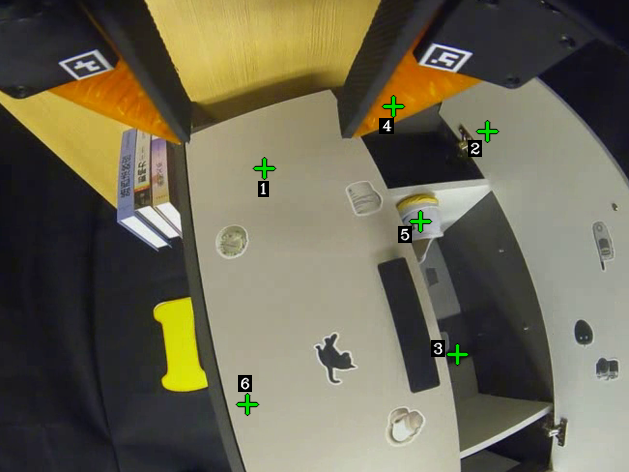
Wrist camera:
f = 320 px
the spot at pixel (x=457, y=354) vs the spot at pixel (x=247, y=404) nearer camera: the spot at pixel (x=247, y=404)
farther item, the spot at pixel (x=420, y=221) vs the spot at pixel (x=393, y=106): the spot at pixel (x=420, y=221)
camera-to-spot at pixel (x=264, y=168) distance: 0.396 m
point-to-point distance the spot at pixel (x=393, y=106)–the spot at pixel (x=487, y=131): 0.425 m
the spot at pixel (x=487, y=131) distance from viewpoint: 0.427 m
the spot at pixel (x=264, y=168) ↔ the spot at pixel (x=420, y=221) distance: 0.231 m
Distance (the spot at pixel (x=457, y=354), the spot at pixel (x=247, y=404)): 0.536 m
